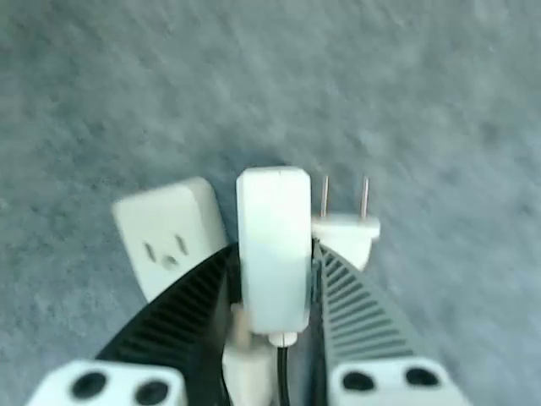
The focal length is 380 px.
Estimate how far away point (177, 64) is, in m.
0.143
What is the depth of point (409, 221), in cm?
13.3
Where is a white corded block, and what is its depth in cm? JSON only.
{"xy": [272, 212], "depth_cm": 11.8}
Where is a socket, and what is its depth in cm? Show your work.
Pixel: (170, 240)
Opposite edges: (128, 252), (220, 218)
Apparent size = √((220 - 128)² + (252 - 218)²) = 98 px
Real size ≈ 3.6 cm
Distance from the camera = focal length · real size / apparent size = 380 · 3.6 / 98 = 14.0 cm
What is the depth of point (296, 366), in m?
0.155
